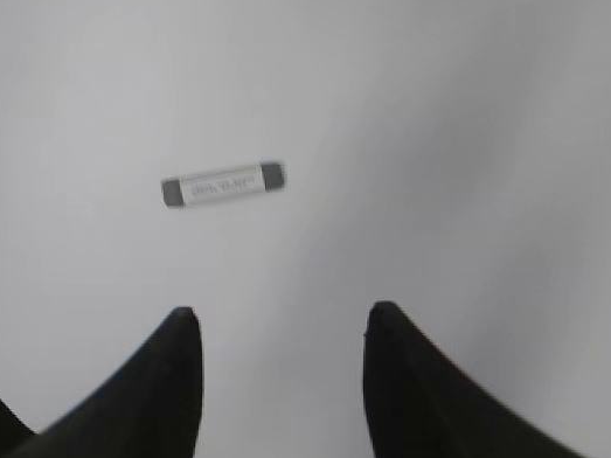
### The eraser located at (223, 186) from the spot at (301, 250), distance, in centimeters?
5.9 cm

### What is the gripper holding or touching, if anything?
The gripper isn't holding anything; its fingers are open and empty.

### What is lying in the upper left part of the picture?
A small whitish bar with dark grey ends and lettering

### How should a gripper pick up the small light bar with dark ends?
Gently, across its narrow width

